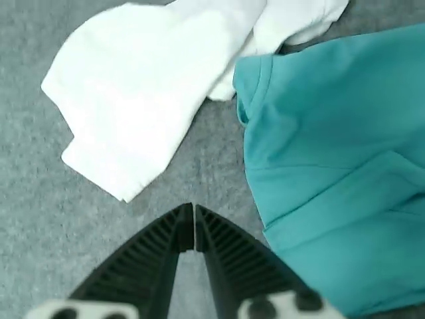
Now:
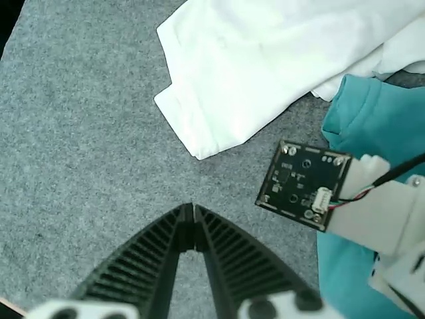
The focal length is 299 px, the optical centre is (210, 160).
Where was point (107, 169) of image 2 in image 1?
[43, 244]
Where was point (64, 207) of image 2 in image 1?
[13, 299]
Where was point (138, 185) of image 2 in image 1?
[79, 248]
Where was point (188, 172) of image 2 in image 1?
[122, 217]
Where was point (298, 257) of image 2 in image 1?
hidden
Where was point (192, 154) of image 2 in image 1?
[119, 199]
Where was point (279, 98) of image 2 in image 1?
[180, 114]
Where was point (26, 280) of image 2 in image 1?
out of view
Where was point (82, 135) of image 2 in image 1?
[6, 219]
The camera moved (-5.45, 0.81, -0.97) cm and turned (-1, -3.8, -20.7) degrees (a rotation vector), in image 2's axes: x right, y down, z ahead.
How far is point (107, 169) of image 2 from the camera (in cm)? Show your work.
Same point in image 1: (43, 244)
Lens distortion: small
Without the rotation = (43, 244) rotated by (1, 3.8, 20.7) degrees = (51, 177)
Disparity in x = 51 - 107 = -56 px
Pixels from centre = 51 - 210 = -159 px
Depth = (focal length × move right - pixels from centre × move ahead) / disparity = (299 × (-5.45) - (-159) × (-0.97)) / (-56) = (-1629.55 - 154.23) / (-56) = -1783.78 / (-56) = 31.9 cm
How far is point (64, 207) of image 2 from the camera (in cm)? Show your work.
Same point in image 1: (13, 299)
Lens distortion: small
Without the rotation = (13, 299) rotated by (1, 3.8, 20.7) degrees = (8, 216)
Disparity in x = 8 - 64 = -56 px
Pixels from centre = 8 - 210 = -202 px
Depth = (focal length × move right - pixels from centre × move ahead) / disparity = (299 × (-5.45) - (-202) × (-0.97)) / (-56) = (-1629.55 - 195.94) / (-56) = -1825.49 / (-56) = 32.6 cm
